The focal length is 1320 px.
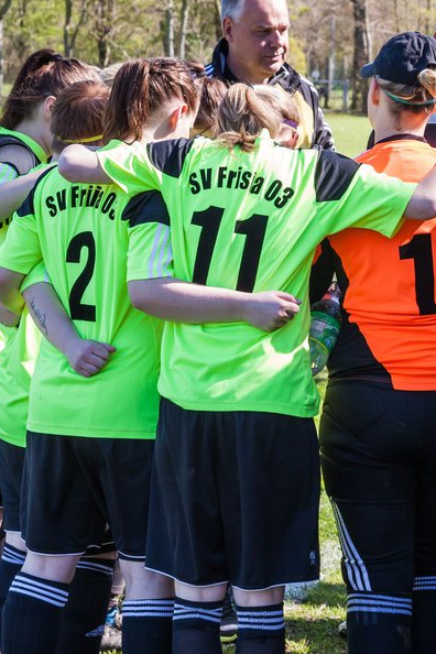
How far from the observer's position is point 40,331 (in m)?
4.13

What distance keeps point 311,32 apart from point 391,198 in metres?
70.6

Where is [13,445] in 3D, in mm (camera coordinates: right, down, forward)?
(-659, 383, 4321)

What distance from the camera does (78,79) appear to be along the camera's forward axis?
4.46 meters

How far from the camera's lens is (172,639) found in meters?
3.95

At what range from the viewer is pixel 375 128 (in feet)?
13.4

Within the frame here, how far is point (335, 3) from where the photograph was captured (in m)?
66.7

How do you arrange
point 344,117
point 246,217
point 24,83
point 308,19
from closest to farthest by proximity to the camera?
point 246,217
point 24,83
point 344,117
point 308,19

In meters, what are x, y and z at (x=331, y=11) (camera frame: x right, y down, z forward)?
(5.91, -16.36, 68.35)

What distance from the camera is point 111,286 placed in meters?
3.96

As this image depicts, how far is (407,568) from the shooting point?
12.6ft

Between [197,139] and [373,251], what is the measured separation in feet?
1.98

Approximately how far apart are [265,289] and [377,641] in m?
1.07

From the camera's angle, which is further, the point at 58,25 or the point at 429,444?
the point at 58,25

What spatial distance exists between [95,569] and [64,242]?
110 centimetres

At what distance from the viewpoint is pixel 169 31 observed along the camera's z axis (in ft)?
191

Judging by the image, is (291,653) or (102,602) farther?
(291,653)

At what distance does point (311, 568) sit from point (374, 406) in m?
0.49

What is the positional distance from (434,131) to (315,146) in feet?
2.98

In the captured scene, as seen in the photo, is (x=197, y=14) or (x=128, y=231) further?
(x=197, y=14)

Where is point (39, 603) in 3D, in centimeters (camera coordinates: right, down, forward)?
(-54, 84, 406)

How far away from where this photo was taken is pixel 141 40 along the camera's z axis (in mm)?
62916

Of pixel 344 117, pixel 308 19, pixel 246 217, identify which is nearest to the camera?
pixel 246 217
